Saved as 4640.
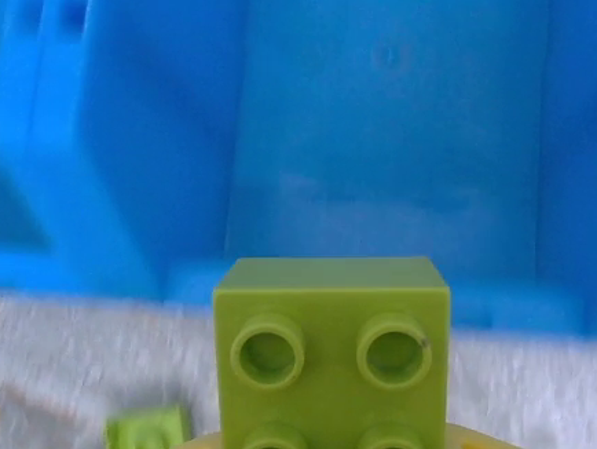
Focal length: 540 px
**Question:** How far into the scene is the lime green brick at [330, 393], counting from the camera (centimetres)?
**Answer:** around 7.3 centimetres

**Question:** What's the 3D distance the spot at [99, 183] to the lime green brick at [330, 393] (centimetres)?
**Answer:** around 8.7 centimetres

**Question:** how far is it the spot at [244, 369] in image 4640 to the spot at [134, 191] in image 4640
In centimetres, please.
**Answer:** around 9.2 centimetres

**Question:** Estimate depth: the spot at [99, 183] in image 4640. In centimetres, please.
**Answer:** around 13.4 centimetres

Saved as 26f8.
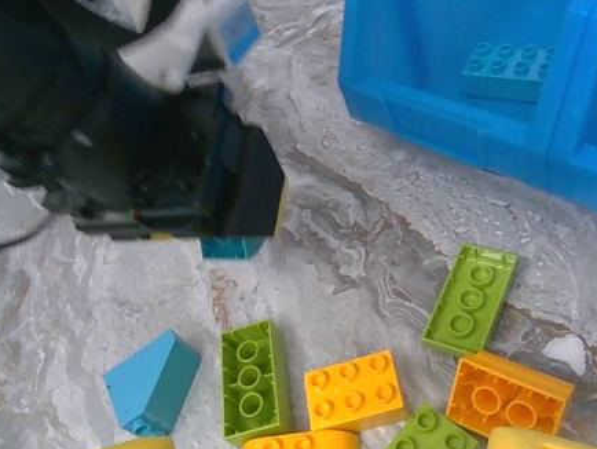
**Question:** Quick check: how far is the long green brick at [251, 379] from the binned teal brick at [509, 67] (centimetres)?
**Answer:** around 26.5 centimetres

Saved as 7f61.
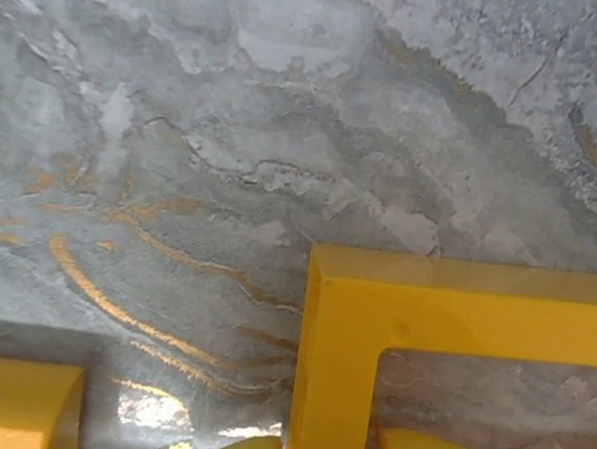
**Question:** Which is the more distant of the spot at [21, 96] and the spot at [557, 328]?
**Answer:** the spot at [21, 96]

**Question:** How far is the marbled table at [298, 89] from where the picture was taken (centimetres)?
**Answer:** around 10.2 centimetres

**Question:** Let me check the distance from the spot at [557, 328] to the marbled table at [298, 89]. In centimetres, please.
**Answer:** around 6.1 centimetres

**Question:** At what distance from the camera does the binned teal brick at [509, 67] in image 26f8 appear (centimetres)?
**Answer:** around 36.3 centimetres

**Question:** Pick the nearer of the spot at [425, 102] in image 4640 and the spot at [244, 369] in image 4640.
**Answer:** the spot at [244, 369] in image 4640

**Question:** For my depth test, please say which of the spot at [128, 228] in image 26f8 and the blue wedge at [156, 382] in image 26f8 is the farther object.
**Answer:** the blue wedge at [156, 382] in image 26f8

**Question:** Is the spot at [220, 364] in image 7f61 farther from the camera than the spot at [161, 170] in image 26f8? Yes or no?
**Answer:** no

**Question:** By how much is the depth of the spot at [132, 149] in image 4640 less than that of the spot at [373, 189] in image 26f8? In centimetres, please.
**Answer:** 22.1 centimetres

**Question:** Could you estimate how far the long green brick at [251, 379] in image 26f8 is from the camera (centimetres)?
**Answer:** around 29.8 centimetres

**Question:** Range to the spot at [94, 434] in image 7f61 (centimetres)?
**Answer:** around 11.1 centimetres

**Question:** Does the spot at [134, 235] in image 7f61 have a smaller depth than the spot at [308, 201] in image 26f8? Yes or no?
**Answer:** yes

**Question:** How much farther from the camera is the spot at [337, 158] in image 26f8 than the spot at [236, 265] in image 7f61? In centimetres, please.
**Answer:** 29.5 centimetres

